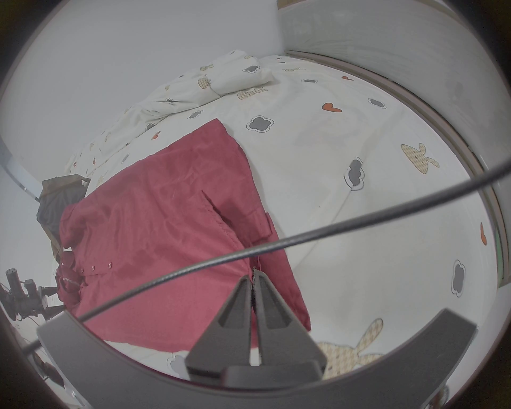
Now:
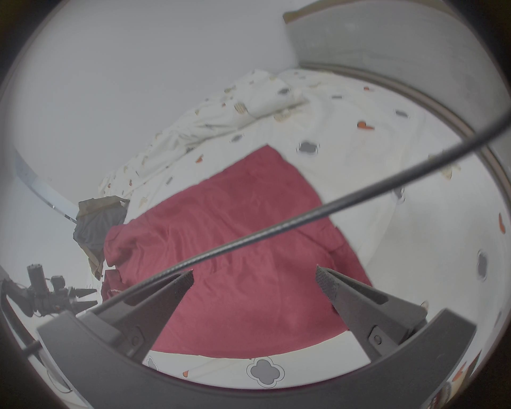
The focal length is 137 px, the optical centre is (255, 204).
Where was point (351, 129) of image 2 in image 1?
[314, 110]
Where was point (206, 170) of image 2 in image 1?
[157, 146]
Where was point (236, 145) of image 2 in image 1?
[192, 121]
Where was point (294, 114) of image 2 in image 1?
[259, 93]
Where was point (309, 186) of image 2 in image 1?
[245, 163]
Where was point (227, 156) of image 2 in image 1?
[180, 132]
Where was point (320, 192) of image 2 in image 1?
[257, 170]
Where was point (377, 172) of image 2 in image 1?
[333, 153]
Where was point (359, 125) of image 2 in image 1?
[325, 107]
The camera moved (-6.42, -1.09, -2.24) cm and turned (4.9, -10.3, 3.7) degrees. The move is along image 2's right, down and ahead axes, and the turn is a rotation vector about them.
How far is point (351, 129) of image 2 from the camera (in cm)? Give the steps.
Match in image 1: (314, 110)
Lens distortion: too large to triangulate
Depth ≈ 23.2 cm
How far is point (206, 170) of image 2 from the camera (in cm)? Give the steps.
Match in image 1: (157, 146)
Lens distortion: too large to triangulate
Depth ≈ 36.4 cm
